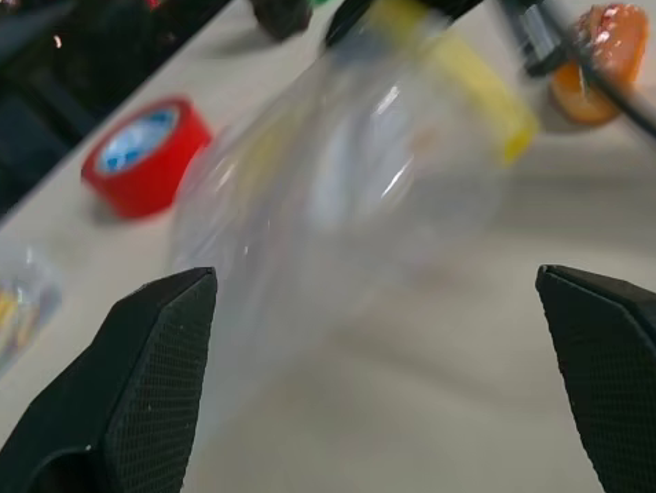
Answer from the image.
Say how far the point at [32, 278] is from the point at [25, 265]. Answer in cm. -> Approx. 3.1 cm
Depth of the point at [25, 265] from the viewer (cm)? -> Approx. 43.5 cm
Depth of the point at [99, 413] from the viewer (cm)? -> Approx. 5.9 cm
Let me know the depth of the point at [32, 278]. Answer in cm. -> Approx. 41.2 cm
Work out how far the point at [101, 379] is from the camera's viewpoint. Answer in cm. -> Approx. 6.4 cm
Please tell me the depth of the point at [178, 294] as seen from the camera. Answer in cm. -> Approx. 8.3 cm
